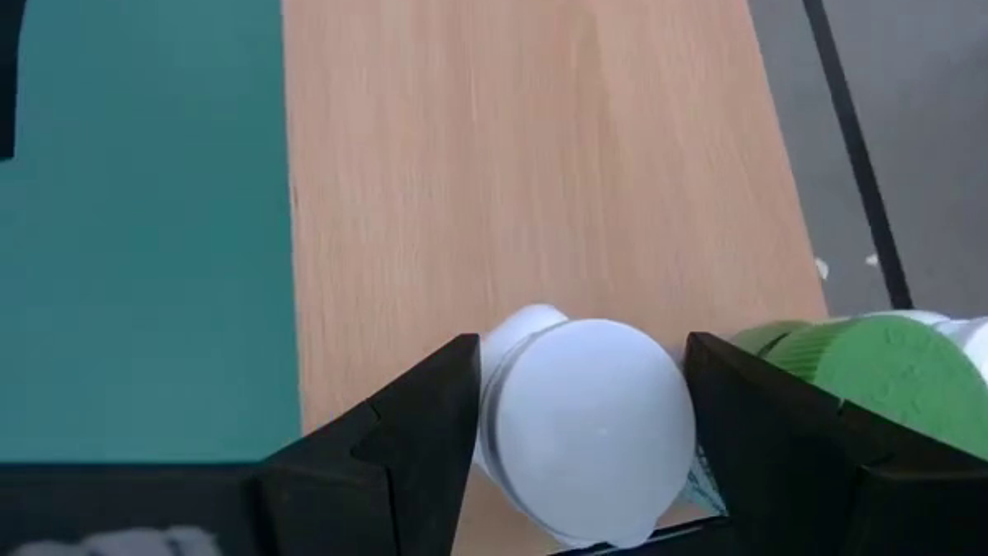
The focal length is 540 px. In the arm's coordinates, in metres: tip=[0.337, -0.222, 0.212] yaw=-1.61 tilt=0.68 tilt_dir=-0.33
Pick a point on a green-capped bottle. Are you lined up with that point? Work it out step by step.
Green-capped bottle: pixel (884, 381)
Spot straight below the gripper: (580, 354)
Gap right in the image ~ 0.050 m
Gap up in the image ~ -0.006 m
Image right, in the arm's axes = (cos(yaw), sin(yaw)) = (cos(-1.61), sin(-1.61)) = (-0.039, -0.999)
Image up, in the arm's axes = (-sin(yaw), cos(yaw)) = (0.999, -0.039)
Move = gap right * image right + gap up * image up = 0.050 * (-0.039, -0.999) + (-0.006) * (0.999, -0.039) = (-0.008, -0.050) m
Goal = tip + move = (0.337, -0.222) + (-0.008, -0.050) = (0.329, -0.272) m
Length of the move = sqrt((-0.008)**2 + (-0.050)**2) = 0.051 m
Lined up (within 0.02 m)? 0.051 >= 0.02, so no
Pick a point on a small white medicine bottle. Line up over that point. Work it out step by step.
Small white medicine bottle: pixel (588, 424)
Spot straight below the gripper: (580, 354)
Gap right in the image ~ -0.003 m
Gap up in the image ~ -0.013 m
Image right, in the arm's axes = (cos(yaw), sin(yaw)) = (cos(-1.61), sin(-1.61)) = (-0.039, -0.999)
Image up, in the arm's axes = (-sin(yaw), cos(yaw)) = (0.999, -0.039)
Move = gap right * image right + gap up * image up = -0.003 * (-0.039, -0.999) + (-0.013) * (0.999, -0.039) = (-0.013, 0.004) m
Goal = tip + move = (0.337, -0.222) + (-0.013, 0.004) = (0.324, -0.218) m
Length of the move = sqrt((-0.013)**2 + 0.004**2) = 0.014 m
Lined up before the move (within 0.02 m)? 0.014 < 0.02, so yes
